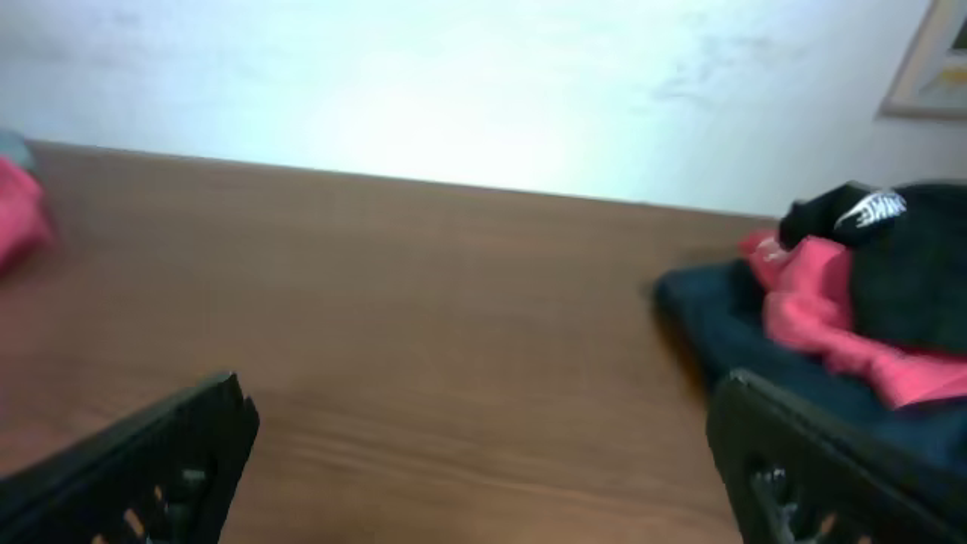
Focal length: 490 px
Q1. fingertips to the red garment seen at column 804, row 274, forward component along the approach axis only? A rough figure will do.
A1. around 9 inches

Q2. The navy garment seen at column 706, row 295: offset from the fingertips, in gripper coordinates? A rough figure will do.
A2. 7 inches right, then 4 inches down, then 11 inches forward

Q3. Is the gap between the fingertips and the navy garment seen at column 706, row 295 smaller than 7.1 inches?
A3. no

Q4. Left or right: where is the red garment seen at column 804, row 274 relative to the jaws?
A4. right

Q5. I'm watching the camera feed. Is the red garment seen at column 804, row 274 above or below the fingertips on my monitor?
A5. above

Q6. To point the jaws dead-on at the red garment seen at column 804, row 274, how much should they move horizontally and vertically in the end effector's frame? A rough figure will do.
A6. 9 inches right, then 3 inches down

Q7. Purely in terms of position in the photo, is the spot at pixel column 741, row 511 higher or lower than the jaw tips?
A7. lower

